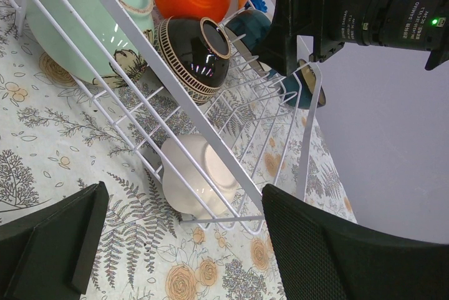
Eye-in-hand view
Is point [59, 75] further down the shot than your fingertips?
No.
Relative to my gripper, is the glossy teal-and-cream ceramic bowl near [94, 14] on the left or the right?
Looks like left.
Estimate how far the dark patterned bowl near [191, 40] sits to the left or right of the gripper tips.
Estimate: 0.3 inches right.
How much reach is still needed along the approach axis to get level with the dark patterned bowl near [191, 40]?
Approx. 7.8 inches.
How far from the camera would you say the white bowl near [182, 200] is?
That's 9.9 inches.
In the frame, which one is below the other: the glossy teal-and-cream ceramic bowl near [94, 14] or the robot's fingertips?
The robot's fingertips appear below the glossy teal-and-cream ceramic bowl near [94, 14] in the frame.
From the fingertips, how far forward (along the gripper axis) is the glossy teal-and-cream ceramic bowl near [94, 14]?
5.1 inches more.
